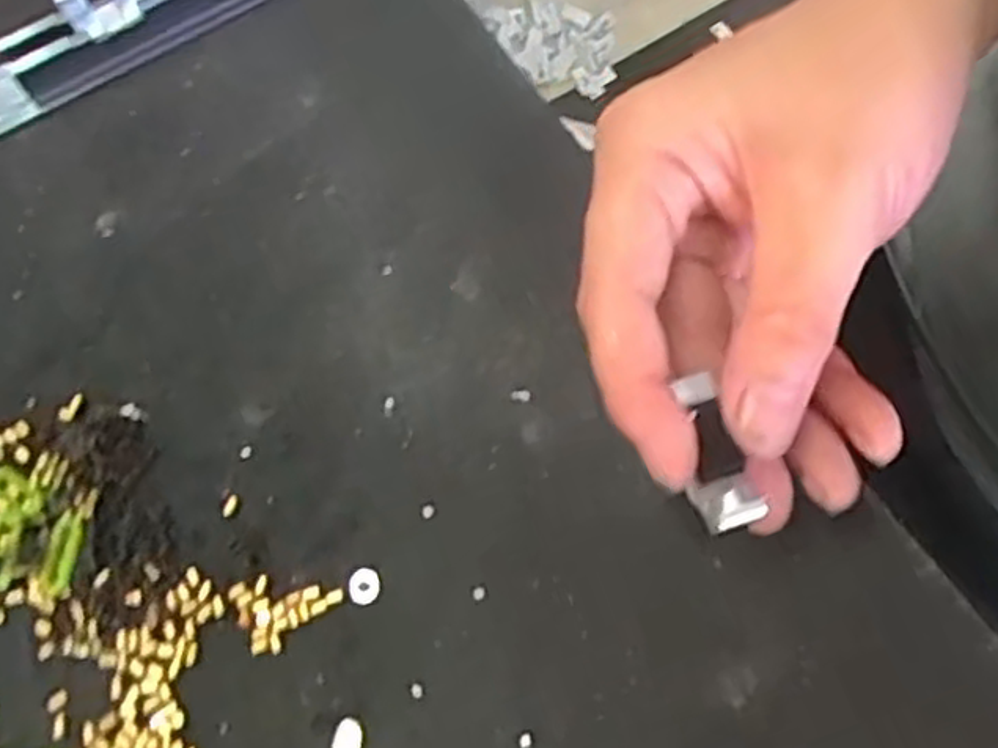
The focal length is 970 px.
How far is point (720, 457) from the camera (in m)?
0.231
